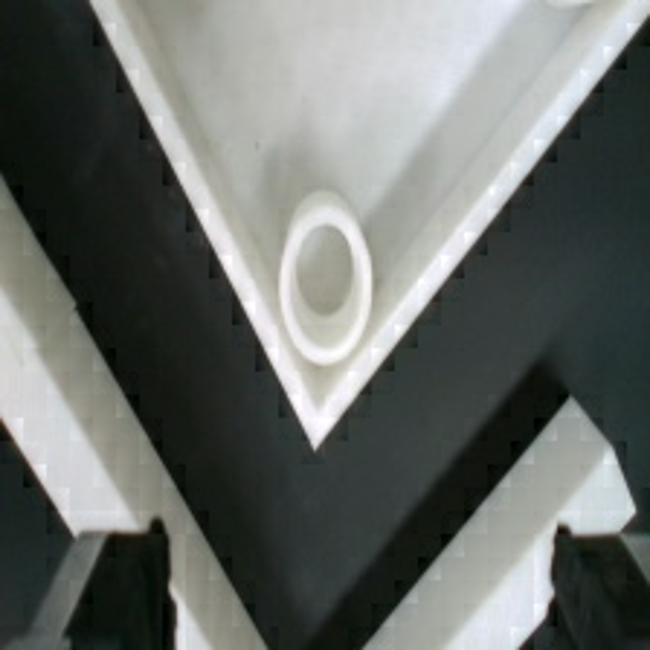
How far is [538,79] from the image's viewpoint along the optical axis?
0.179m

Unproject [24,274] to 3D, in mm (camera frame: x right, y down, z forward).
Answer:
(-117, -10, 176)

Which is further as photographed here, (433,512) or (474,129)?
(433,512)

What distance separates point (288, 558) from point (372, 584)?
4.0 centimetres

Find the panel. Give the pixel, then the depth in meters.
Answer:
[436, 175], 0.185 meters

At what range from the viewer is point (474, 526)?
0.675 ft

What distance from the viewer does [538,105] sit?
169 mm

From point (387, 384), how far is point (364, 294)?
0.103ft

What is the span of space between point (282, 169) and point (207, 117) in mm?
31

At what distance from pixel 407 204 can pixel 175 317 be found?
98 mm

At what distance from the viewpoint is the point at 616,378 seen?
0.204 meters

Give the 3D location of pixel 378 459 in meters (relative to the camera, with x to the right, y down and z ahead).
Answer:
(0.022, 0.035, 0.203)

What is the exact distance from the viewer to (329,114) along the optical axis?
17.9cm

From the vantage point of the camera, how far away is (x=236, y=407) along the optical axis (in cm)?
19.6

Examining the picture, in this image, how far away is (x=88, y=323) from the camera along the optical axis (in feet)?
0.618

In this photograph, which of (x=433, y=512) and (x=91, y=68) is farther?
(x=433, y=512)

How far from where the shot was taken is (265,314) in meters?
0.169
